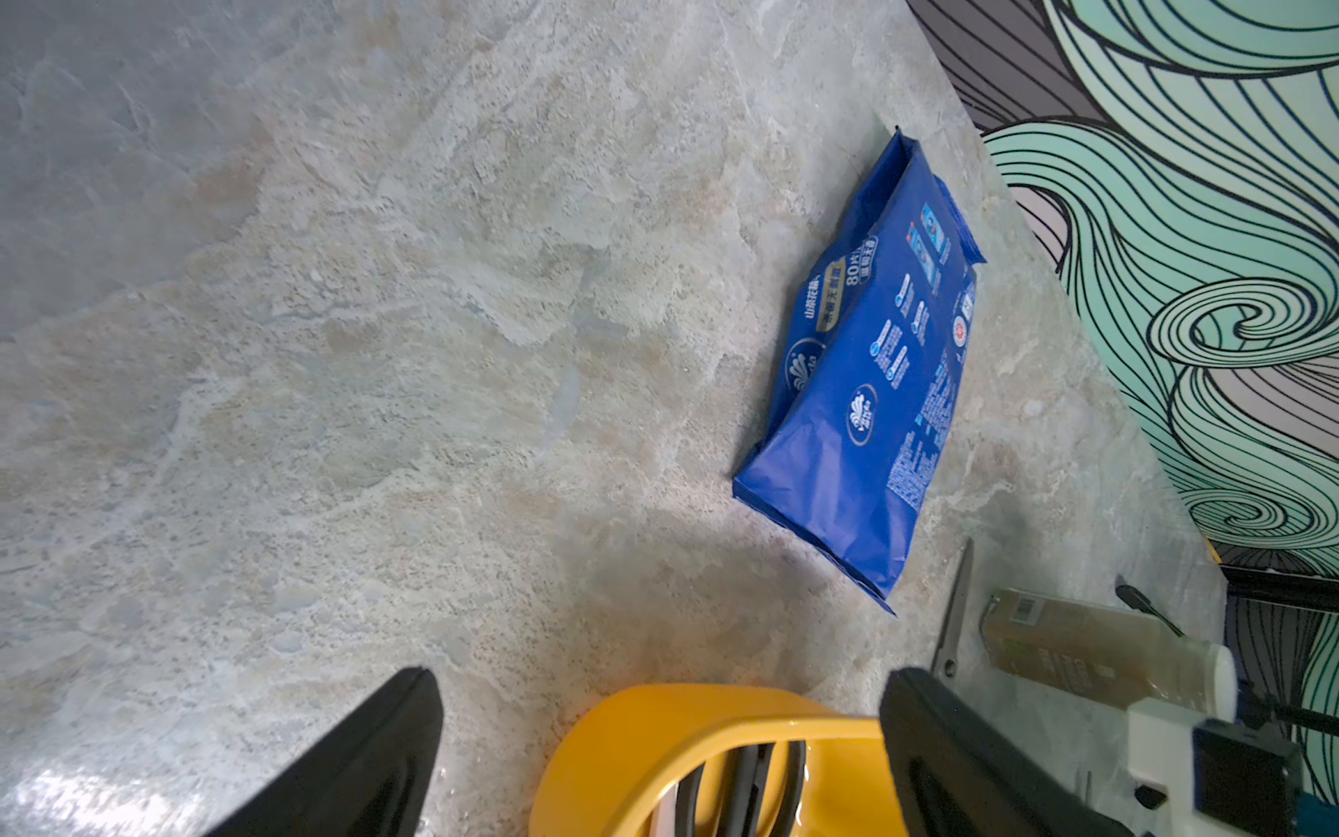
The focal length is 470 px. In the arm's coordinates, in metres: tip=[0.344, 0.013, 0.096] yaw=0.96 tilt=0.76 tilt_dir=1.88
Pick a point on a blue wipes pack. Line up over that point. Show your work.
Blue wipes pack: pixel (834, 475)
Spot straight below the gripper: (537, 599)
Gap right in the image ≈ 0.132 m
Gap up in the image ≈ 0.044 m
Image right, in the arm's axes = (cos(yaw), sin(yaw)) = (cos(0.96), sin(0.96)) = (0.574, 0.819)
Image up, in the arm's axes = (-sin(yaw), cos(yaw)) = (-0.819, 0.574)
Move = gap right * image right + gap up * image up = 0.132 * (0.574, 0.819) + 0.044 * (-0.819, 0.574) = (0.040, 0.133) m
New position = tip + move = (0.344, 0.013) + (0.040, 0.133) = (0.384, 0.146) m
Length of the move = sqrt(0.040^2 + 0.133^2) = 0.139 m
Lined up to begin with (within 0.02 m)? 0.139 >= 0.02, so no
